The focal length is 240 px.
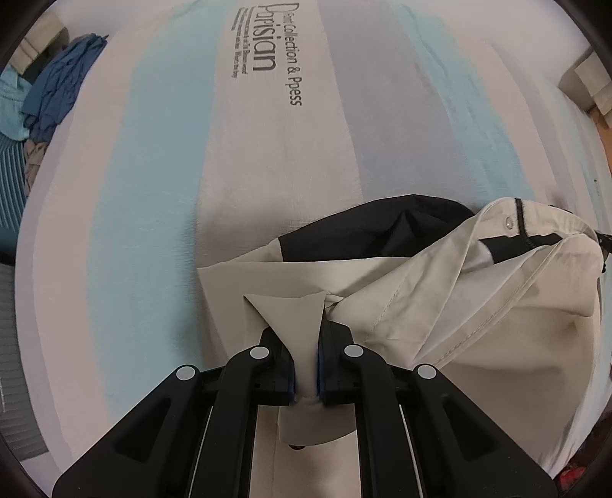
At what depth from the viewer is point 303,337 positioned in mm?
96

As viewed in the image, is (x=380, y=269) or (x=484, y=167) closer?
(x=380, y=269)

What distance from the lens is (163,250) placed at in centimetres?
17.8

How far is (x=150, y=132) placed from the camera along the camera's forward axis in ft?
0.63

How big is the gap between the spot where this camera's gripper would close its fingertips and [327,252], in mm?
52

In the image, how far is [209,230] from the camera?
183 mm

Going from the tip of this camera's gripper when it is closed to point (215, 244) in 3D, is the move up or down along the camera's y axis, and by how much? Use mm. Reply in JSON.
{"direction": "up", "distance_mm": 43}

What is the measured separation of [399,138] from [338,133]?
6.2 centimetres

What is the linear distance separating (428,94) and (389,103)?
0.07 metres

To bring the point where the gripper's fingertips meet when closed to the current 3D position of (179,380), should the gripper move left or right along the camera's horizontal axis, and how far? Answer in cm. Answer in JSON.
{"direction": "left", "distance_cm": 4.2}

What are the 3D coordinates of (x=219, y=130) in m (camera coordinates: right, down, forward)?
(-0.082, -0.120, 0.196)

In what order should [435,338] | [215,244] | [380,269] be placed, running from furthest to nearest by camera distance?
[215,244], [380,269], [435,338]

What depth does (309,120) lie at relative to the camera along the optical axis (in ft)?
0.66

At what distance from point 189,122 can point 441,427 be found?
28.6 cm

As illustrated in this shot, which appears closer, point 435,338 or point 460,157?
point 435,338

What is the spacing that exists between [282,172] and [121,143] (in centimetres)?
20.2

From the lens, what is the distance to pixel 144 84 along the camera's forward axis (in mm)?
196

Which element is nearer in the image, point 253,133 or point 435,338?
point 435,338

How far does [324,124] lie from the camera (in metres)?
0.20

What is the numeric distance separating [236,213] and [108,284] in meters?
0.15

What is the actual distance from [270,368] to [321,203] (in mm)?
143

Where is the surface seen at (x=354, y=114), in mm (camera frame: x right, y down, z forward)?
(50, -140, 204)

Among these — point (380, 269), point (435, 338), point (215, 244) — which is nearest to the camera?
point (435, 338)

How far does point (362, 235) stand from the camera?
168 mm

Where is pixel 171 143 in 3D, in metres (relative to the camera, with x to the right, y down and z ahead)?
(-0.134, -0.112, 0.192)

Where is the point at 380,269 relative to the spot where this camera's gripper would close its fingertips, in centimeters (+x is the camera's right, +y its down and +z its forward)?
(4.9, -2.6, 1.8)

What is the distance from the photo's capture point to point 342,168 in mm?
197
